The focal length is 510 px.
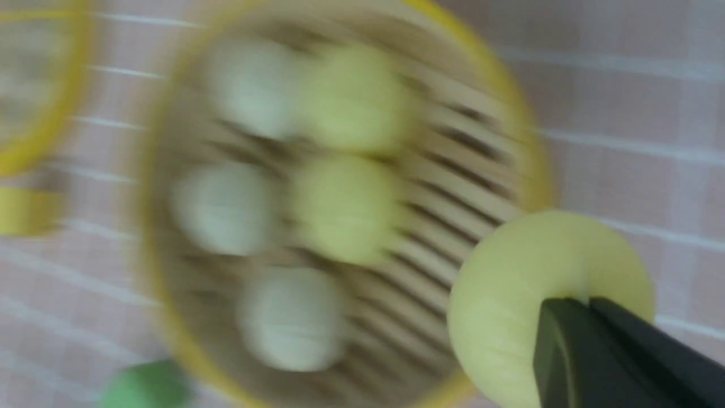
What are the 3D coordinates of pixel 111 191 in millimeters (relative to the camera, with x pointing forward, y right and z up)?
(341, -173, 14)

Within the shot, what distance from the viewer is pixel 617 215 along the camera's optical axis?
0.246 metres

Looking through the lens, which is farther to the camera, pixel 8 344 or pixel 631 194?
pixel 8 344

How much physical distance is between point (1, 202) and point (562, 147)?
0.370 m

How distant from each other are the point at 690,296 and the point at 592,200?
0.199ft

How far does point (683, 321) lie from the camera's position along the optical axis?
0.237 metres

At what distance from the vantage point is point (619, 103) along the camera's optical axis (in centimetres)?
24.6

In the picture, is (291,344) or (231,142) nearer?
(291,344)

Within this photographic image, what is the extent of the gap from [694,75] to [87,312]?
0.380 meters

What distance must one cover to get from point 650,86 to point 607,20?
0.038 metres

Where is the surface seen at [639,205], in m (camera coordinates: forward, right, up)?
(0.243, 0.125, 0.003)

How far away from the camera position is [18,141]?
0.365 metres

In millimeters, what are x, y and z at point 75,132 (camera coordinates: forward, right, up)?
(351, -203, 55)

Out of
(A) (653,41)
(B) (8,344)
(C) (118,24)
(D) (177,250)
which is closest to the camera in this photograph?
(A) (653,41)

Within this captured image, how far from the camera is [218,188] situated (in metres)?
0.267

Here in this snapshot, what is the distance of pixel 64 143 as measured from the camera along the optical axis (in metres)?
0.353

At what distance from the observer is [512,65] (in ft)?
0.857

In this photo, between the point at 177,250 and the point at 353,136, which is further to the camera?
the point at 177,250

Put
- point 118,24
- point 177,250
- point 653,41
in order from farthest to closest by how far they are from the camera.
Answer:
1. point 118,24
2. point 177,250
3. point 653,41

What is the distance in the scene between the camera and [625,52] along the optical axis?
245 millimetres

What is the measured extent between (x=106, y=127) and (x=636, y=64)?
317 millimetres

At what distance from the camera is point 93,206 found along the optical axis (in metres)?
0.346

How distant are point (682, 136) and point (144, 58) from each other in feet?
1.020
